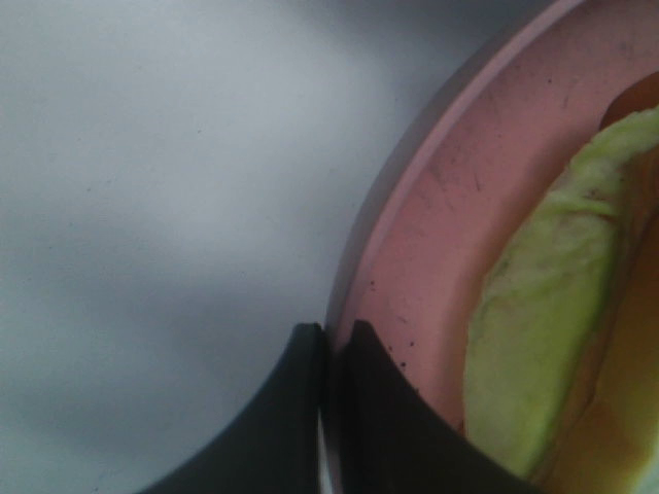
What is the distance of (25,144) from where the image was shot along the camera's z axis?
198 millimetres

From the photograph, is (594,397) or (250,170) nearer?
(594,397)

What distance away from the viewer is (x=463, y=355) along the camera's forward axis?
5.47 inches

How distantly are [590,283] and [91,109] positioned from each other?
18.4 cm

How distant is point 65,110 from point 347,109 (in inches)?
4.55

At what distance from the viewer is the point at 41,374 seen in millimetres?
219

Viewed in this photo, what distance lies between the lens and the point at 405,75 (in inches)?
9.44

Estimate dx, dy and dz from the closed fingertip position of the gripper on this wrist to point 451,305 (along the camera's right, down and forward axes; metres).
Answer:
(0.031, -0.011, 0.013)

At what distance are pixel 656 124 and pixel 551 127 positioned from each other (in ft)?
0.088

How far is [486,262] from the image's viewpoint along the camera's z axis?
134 millimetres

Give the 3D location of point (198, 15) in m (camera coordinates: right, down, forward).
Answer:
(-0.052, -0.084, 0.206)

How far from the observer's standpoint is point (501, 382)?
0.133 m

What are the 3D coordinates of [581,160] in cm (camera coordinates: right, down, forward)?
(6.3, -1.7, 13.1)

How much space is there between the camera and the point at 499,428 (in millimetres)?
134

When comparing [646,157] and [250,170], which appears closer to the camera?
[646,157]

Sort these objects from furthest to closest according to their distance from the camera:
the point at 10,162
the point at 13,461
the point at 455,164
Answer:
the point at 13,461, the point at 10,162, the point at 455,164

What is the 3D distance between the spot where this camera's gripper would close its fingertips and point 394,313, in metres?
0.020

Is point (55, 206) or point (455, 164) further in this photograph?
point (55, 206)

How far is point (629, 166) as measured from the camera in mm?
130

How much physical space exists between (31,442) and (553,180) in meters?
0.232

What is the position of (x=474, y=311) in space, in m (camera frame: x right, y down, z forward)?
(0.038, 0.022, 0.136)

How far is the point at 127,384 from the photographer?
0.232 m

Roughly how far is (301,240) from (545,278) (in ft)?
0.429

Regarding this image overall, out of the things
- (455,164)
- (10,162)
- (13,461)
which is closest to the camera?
(455,164)

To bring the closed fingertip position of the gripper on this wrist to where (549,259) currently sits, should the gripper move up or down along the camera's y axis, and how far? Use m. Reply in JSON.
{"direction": "up", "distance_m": 0.023}

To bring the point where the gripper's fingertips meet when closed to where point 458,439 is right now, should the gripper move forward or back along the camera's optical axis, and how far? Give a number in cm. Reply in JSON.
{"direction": "back", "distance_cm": 4.8}

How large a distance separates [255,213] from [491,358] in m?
0.130
